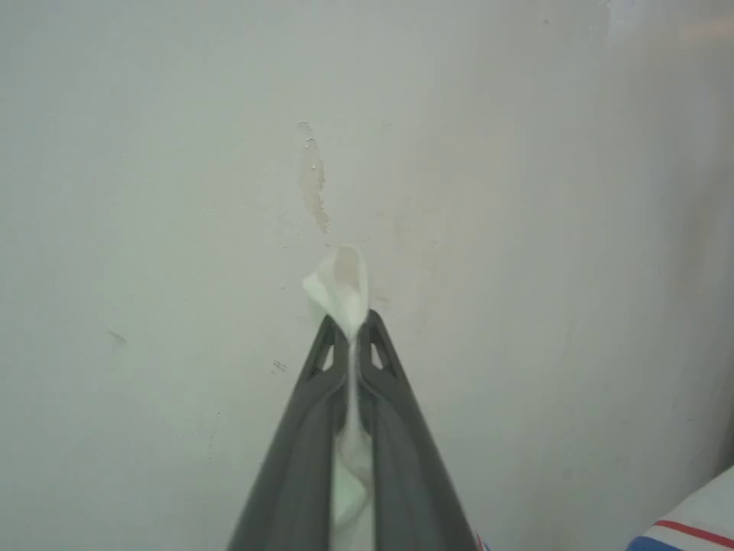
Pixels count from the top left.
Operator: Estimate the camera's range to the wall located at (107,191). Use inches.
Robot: Its depth is about 9.7 inches.
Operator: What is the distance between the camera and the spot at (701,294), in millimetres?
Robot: Its depth is about 521 millimetres.
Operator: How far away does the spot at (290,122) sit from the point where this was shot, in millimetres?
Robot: 286 millimetres, roughly.
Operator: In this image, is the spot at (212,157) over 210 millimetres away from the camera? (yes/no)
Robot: yes
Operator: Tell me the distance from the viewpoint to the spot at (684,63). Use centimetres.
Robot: Approximately 45.6 centimetres.
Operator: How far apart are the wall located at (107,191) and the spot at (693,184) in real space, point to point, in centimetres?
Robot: roughly 64.9 centimetres
